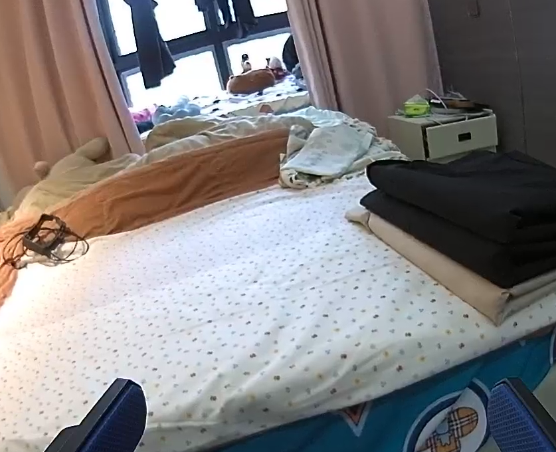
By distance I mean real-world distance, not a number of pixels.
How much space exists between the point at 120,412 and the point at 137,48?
2508 mm

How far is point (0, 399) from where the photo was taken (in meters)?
0.52

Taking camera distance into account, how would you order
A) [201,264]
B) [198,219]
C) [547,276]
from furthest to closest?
[198,219] > [201,264] > [547,276]

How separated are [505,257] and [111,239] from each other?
106.4 cm

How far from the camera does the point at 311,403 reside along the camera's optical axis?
44.1 cm

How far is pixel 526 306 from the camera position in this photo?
0.46 meters

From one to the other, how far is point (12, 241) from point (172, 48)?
6.618 feet

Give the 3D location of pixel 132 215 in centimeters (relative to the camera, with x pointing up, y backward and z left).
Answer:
(4.0, -122.4, 45.6)

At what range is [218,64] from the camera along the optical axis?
2783mm

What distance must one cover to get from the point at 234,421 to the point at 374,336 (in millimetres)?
198

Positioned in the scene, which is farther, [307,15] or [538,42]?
[307,15]

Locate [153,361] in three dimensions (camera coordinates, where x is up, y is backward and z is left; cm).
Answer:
(-18.5, -53.0, 17.8)

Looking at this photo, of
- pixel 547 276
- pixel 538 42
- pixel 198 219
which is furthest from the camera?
pixel 538 42

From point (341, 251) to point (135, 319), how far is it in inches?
14.85

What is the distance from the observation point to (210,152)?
130.4 cm

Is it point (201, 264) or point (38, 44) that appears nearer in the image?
point (201, 264)

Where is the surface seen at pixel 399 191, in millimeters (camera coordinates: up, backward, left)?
(57, -627, -192)

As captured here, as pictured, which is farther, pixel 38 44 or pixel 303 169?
pixel 38 44

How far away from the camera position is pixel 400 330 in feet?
1.54

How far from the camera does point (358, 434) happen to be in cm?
47.5

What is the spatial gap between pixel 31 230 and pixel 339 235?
0.97 meters

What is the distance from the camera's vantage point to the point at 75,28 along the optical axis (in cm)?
166.5

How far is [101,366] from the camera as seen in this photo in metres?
0.55
